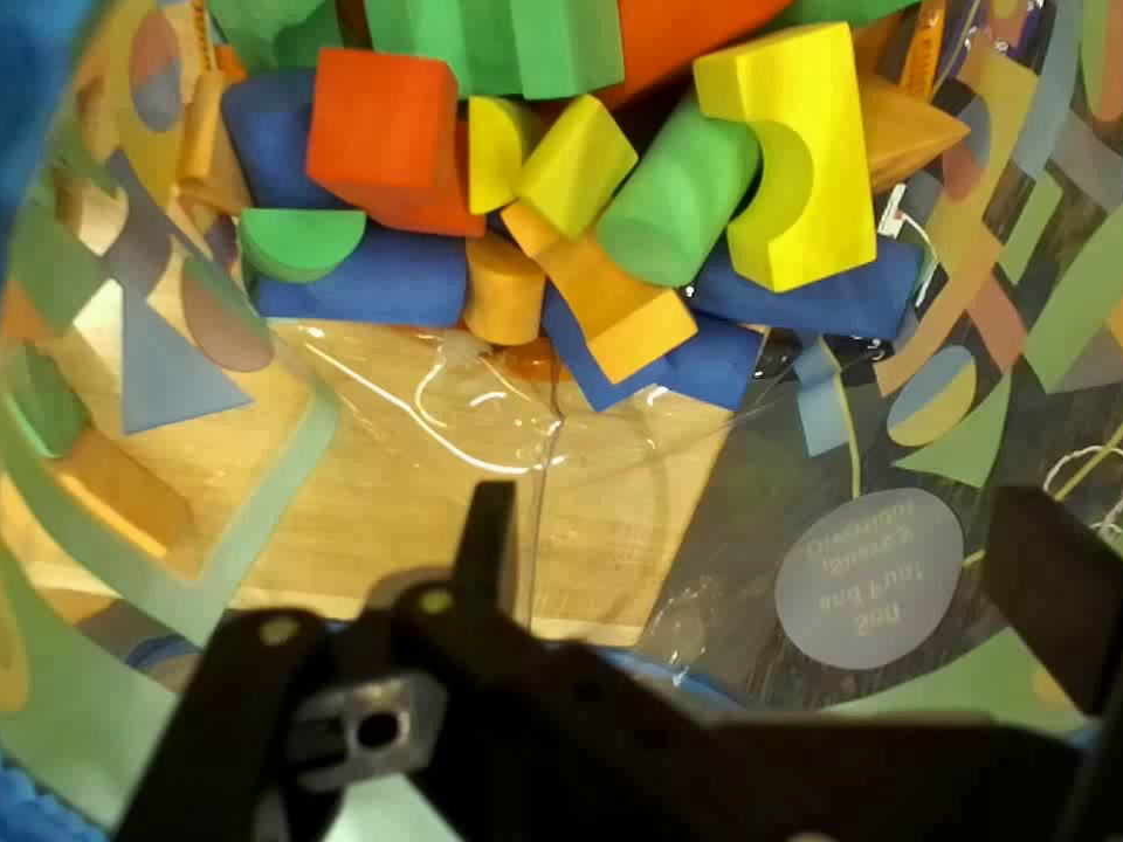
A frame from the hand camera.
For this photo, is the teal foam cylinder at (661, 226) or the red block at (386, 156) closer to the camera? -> red block
